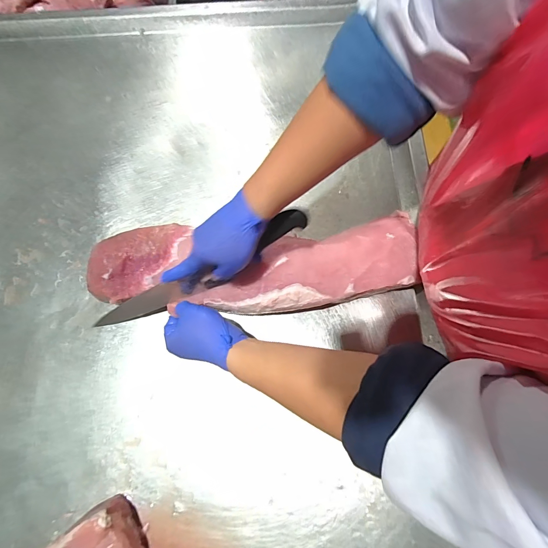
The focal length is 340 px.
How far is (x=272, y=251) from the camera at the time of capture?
483 mm

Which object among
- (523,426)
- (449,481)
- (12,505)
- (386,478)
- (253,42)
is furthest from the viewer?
(253,42)

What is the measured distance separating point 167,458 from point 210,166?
0.47 metres

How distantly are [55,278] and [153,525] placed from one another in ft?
1.29

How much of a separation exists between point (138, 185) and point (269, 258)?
0.29m

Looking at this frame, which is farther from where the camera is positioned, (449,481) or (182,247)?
(182,247)

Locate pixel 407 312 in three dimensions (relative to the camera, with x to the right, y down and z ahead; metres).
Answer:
(0.200, 0.057, 0.506)

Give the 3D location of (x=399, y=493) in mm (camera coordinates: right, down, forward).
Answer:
(98, 171, 264)

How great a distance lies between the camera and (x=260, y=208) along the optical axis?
37.3 cm

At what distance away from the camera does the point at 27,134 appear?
2.072 ft

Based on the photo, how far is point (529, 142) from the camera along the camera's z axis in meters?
0.23

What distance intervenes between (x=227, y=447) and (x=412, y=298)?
0.34 meters

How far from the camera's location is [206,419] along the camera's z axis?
19.20 inches

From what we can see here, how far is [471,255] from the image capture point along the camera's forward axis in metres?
0.30

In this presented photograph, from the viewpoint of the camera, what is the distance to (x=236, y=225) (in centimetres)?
38.5

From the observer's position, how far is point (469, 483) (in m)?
0.22

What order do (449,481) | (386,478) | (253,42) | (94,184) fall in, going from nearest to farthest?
(449,481) → (386,478) → (94,184) → (253,42)

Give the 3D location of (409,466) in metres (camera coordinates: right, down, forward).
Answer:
(0.102, 0.145, 0.256)

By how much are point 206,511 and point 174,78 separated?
0.74m

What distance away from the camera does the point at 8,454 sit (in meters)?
0.48

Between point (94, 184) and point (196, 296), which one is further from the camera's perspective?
point (94, 184)

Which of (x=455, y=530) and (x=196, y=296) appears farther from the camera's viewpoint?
(x=196, y=296)

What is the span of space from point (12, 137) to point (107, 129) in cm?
17.7
